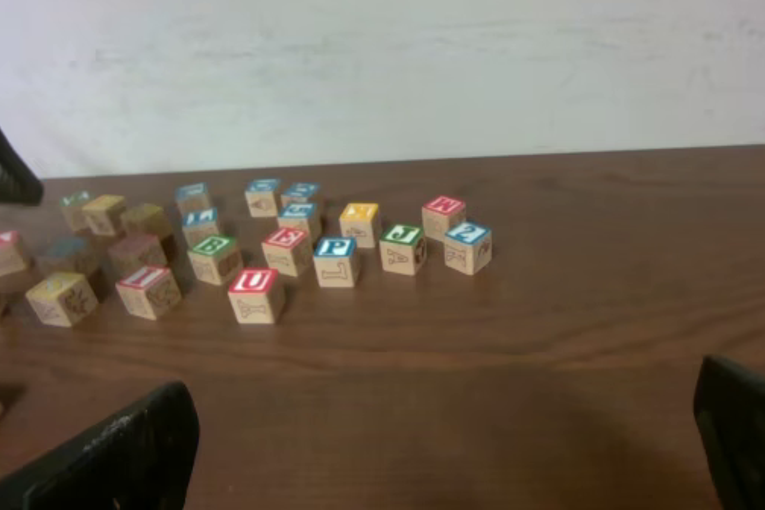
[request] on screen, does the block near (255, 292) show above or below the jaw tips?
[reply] above
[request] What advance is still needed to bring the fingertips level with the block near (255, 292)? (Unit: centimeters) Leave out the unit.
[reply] 23.6
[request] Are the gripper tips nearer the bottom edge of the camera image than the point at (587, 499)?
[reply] no
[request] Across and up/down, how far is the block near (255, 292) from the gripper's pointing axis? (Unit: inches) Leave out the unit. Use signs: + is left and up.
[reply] (5.1, -4.6)
